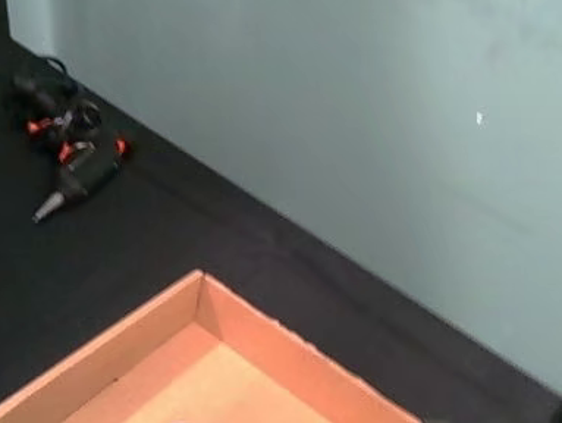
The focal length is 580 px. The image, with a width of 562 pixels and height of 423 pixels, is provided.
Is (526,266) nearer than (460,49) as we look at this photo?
No

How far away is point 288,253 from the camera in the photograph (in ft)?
1.42

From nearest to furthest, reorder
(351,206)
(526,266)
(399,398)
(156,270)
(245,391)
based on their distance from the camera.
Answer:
(245,391)
(399,398)
(156,270)
(526,266)
(351,206)

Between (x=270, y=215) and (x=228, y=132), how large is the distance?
417 mm

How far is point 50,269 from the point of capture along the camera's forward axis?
36.6 centimetres

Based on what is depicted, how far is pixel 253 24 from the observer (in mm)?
760

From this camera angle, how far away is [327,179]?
30.65 inches

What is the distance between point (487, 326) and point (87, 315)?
0.53m

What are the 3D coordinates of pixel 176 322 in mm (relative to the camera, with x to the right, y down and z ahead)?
(-62, 66, 340)

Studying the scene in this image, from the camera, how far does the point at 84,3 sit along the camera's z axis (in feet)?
3.12

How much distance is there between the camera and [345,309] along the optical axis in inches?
15.87

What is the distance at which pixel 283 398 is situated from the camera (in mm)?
329

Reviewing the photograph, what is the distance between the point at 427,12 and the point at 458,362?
0.39 metres

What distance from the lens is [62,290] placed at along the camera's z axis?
0.35 m

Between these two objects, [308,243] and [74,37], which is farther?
[74,37]

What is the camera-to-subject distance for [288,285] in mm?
407

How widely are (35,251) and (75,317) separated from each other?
6.3 cm

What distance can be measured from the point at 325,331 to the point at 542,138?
353 millimetres

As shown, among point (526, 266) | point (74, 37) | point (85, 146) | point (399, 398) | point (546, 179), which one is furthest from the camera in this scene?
point (74, 37)

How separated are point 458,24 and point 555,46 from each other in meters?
0.10

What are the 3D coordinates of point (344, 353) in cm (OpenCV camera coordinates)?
(4.1, 9.2, 37.1)

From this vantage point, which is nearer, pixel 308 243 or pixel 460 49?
pixel 308 243

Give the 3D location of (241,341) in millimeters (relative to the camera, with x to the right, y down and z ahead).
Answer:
(-24, 78, 341)
